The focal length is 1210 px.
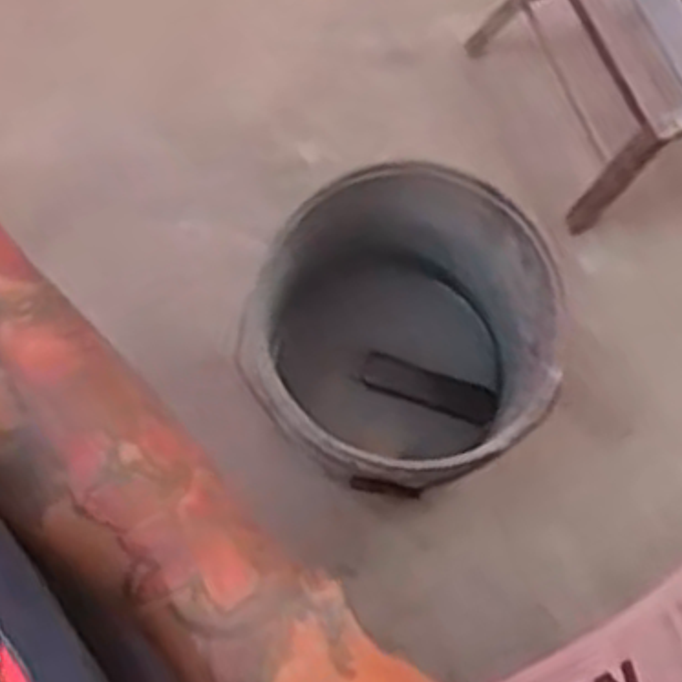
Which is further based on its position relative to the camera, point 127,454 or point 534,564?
point 534,564

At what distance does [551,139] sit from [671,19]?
21.3cm

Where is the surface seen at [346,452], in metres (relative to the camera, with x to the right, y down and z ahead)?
(0.004, 0.102, 1.138)

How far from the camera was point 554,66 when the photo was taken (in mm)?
1528

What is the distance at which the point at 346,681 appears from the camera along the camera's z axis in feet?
1.21

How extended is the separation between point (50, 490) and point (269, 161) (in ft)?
3.96

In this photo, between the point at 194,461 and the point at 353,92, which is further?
the point at 353,92

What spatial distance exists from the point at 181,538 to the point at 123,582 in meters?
0.02

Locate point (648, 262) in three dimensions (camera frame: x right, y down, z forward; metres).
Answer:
(0.375, -0.098, 1.497)

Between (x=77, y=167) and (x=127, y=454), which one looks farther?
(x=77, y=167)

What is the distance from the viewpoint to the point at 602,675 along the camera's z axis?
67.3 cm

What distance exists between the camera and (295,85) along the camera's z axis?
60.13 inches

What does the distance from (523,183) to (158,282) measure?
50.6 cm

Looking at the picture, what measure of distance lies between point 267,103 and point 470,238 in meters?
0.43

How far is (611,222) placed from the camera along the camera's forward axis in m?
1.52

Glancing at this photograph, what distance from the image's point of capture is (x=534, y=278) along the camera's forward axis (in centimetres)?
121.8

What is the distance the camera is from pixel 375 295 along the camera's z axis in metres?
1.29

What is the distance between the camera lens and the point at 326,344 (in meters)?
1.34

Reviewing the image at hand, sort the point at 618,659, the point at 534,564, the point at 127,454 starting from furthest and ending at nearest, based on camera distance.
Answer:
the point at 534,564 > the point at 618,659 > the point at 127,454

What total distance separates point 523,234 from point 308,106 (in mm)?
448

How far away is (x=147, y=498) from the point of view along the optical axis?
0.37 metres

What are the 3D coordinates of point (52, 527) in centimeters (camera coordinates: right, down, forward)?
(-8.7, 5.6, 36.7)

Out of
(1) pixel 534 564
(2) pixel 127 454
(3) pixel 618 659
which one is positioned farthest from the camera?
(1) pixel 534 564
